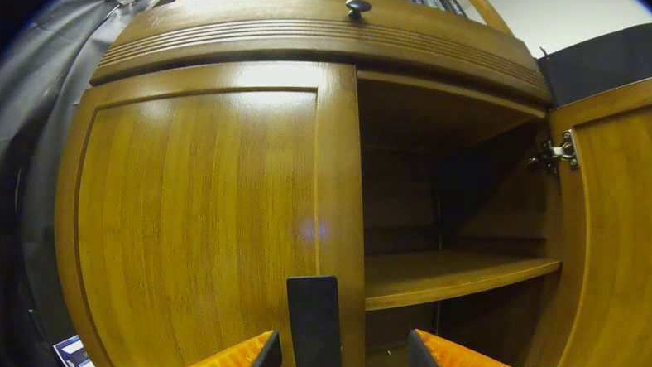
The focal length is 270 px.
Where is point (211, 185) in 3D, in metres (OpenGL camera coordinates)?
(-0.076, 0.000, -0.164)

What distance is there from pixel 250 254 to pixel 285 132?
0.094m

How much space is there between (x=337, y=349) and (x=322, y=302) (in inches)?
1.38

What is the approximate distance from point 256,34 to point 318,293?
0.225 meters

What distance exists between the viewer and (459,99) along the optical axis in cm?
23.3

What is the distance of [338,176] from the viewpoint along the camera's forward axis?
6.99 inches

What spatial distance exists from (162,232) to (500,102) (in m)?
0.333

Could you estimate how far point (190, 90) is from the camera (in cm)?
17.1

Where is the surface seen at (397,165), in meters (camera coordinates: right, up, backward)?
(0.146, 0.044, -0.528)

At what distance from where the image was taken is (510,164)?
1.038 ft

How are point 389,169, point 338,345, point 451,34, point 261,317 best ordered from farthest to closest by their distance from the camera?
point 389,169 > point 451,34 > point 261,317 > point 338,345

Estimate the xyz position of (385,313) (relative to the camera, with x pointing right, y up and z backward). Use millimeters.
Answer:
(126, -311, -488)

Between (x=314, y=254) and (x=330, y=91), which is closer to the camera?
(x=314, y=254)

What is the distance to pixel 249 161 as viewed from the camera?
0.559 feet

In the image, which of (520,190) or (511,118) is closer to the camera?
(511,118)

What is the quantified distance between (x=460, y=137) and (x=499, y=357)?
1.350 ft

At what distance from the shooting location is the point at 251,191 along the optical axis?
16.7 cm

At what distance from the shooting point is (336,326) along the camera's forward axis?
0.409 ft

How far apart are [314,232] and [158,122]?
0.147 meters

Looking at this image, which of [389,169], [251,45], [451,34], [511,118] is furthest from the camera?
[389,169]

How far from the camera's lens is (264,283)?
15.6 centimetres

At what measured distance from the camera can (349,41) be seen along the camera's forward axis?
19.8 centimetres

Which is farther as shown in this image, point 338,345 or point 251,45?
point 251,45
